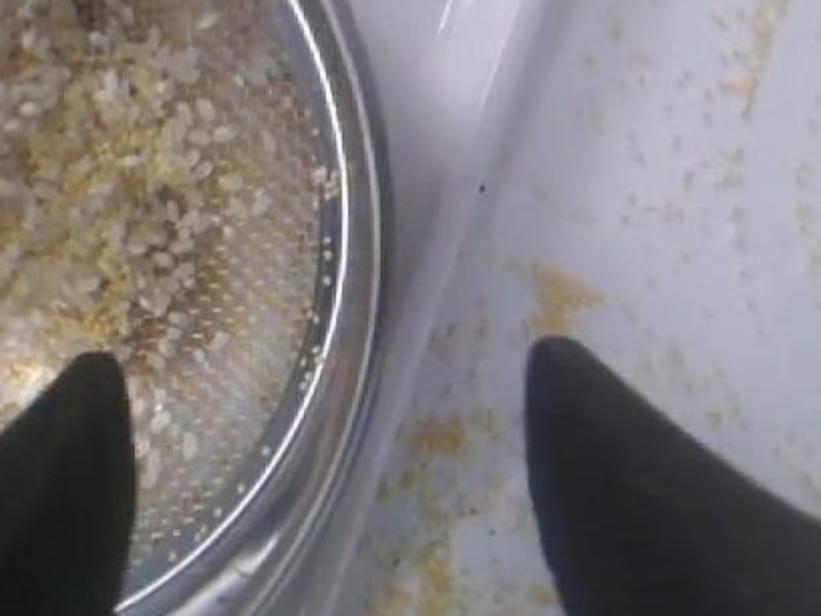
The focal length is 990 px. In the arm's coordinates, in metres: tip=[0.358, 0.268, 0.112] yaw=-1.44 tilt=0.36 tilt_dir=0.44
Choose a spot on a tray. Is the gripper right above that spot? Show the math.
Tray: pixel (514, 7)
Spot straight below the gripper: (345, 355)
Error right in the image ≈ 0.034 m
Error up in the image ≈ 0.075 m
Image right, in the arm's axes = (cos(yaw), sin(yaw)) = (cos(-1.44), sin(-1.44)) = (0.130, -0.991)
Image up, in the arm's axes = (-sin(yaw), cos(yaw)) = (0.991, 0.130)
Move = error right × image right + error up × image up = 0.034 × (0.130, -0.991) + 0.075 × (0.991, 0.130) = (0.079, -0.024) m
New position = tip + move = (0.358, 0.268) + (0.079, -0.024) = (0.437, 0.244) m
Length of the move = √(0.079² + (-0.024)²) = 0.083 m
Lined up (within 0.02 m)? 0.083 ≥ 0.02, so no
